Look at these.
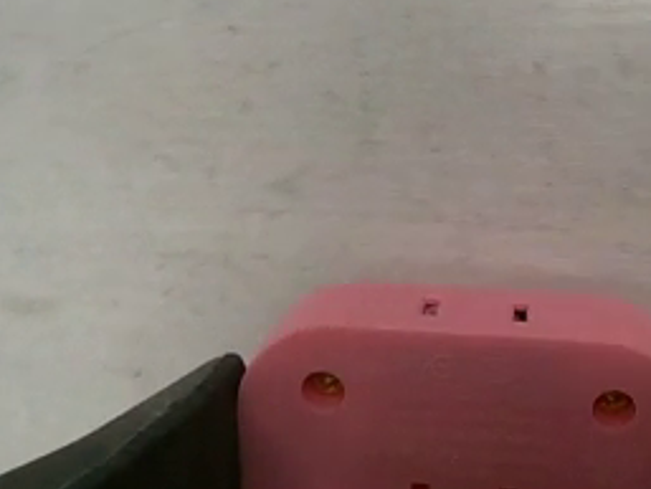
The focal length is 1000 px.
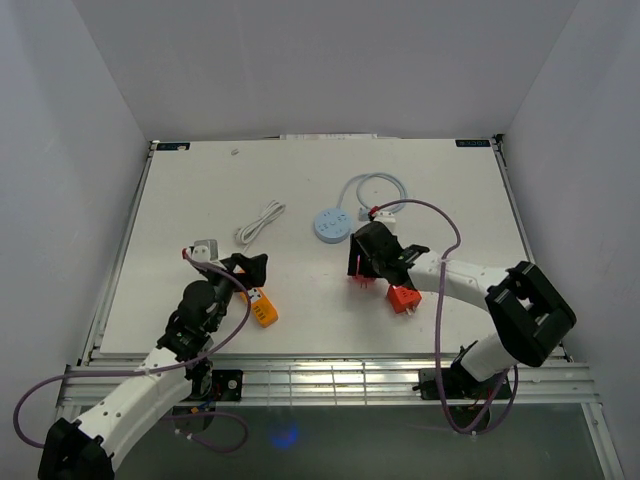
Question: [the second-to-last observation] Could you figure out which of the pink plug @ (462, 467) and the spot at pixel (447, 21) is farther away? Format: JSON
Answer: {"value": "spot at pixel (447, 21)"}

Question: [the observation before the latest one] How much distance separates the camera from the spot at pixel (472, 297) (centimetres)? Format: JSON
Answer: {"value_cm": 14}

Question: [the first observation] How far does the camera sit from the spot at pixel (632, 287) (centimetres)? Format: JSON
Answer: {"value_cm": 16}

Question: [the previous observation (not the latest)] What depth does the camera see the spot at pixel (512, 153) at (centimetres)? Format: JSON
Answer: {"value_cm": 17}

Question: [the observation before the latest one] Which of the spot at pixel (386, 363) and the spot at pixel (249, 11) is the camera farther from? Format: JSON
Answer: {"value": "spot at pixel (249, 11)"}

